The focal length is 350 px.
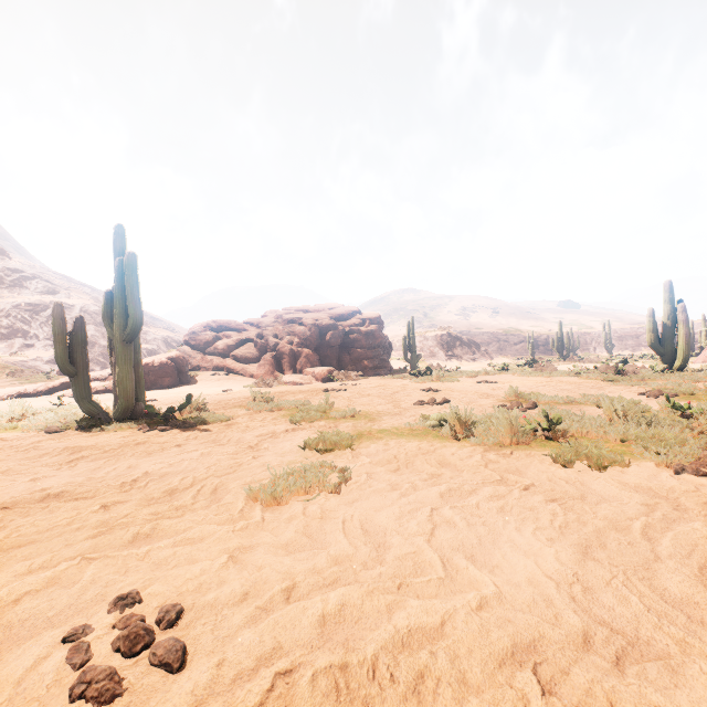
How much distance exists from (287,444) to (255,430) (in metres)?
1.28

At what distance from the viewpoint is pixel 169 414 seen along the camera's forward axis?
6.05 m

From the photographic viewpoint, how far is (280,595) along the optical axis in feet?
4.96

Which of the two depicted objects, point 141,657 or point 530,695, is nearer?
point 530,695

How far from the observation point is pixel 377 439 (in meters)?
4.45

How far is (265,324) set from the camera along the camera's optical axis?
20.7 metres

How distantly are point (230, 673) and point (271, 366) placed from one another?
16500mm

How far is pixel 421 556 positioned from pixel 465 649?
0.56 m

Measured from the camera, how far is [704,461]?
9.68 ft

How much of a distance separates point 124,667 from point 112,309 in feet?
22.6

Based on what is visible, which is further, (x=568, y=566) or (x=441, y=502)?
(x=441, y=502)

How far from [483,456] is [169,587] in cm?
280

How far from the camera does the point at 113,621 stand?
140 cm

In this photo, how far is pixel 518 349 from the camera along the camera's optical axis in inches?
2164

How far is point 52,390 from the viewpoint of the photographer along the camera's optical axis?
12.9m

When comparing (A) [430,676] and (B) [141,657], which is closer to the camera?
(A) [430,676]

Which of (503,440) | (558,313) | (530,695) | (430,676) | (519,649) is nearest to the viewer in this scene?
(530,695)

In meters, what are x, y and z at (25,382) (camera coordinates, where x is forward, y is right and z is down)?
(21.17, -19.62, 1.75)

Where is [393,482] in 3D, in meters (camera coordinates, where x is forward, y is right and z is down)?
(2.84, 0.32, 1.03)

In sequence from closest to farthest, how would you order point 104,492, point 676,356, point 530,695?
point 530,695, point 104,492, point 676,356

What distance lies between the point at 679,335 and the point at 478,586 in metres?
13.2

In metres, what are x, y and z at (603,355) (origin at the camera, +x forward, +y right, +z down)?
(51.94, 36.76, 0.24)

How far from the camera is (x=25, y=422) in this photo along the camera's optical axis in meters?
7.29
